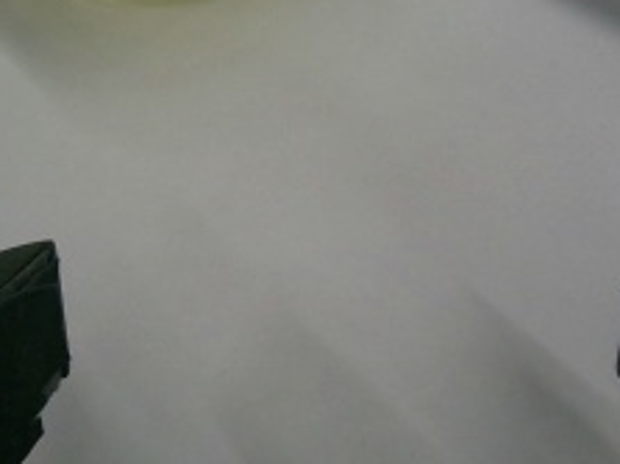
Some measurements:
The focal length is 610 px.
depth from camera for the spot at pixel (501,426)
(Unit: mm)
118
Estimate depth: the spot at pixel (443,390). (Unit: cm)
12.2
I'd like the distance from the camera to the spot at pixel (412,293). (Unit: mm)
133
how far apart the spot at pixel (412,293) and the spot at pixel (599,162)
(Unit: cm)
5.6
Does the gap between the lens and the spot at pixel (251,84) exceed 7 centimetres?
Yes.
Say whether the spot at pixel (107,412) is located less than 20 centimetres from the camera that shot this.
Yes.
